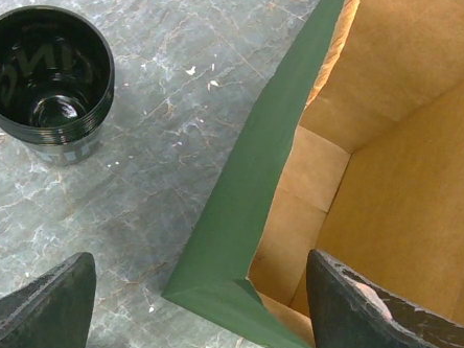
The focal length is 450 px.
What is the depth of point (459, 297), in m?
0.194
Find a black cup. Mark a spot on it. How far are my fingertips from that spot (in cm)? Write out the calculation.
Where the fingertips would meet: at (198, 262), depth ≈ 14.9 cm
Black cup: at (42, 61), depth ≈ 34.4 cm
Forward = object depth − fingertip depth = 34.4 − 14.9 = 19.5 cm
Right of the fingertips ≈ -12.2 cm
Down from the fingertips ≈ -13.0 cm
Distance = √(forward² + right² + down²) = √(19.5² + (-12.2)² + (-13.0)²) = 26.4 cm
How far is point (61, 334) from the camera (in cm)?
11.3
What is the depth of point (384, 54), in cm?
29.9
